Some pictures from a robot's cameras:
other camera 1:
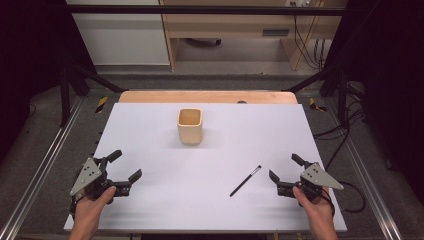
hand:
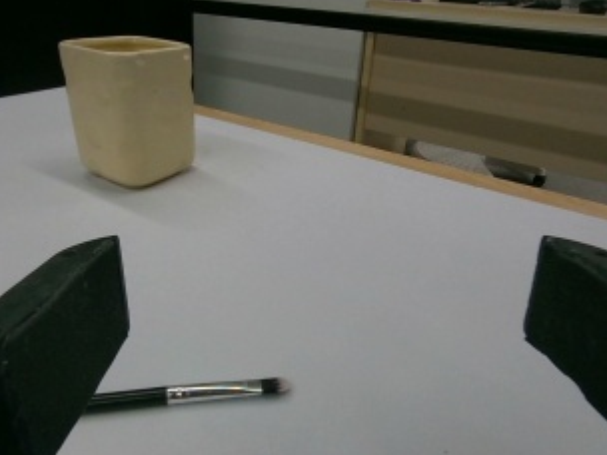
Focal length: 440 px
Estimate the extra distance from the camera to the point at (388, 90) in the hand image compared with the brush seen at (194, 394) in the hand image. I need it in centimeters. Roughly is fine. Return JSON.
{"estimate_cm": 129}
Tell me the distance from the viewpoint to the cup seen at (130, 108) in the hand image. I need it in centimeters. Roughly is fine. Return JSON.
{"estimate_cm": 32}
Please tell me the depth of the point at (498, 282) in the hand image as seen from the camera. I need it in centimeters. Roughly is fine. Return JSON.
{"estimate_cm": 28}
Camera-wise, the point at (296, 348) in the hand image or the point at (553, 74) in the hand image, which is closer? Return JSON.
{"estimate": "point at (296, 348) in the hand image"}
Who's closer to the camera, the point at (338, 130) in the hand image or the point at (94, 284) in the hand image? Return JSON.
{"estimate": "point at (94, 284) in the hand image"}
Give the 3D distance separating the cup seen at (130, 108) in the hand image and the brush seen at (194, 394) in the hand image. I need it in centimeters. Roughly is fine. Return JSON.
{"estimate_cm": 23}
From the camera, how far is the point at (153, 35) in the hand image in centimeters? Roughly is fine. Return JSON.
{"estimate_cm": 154}
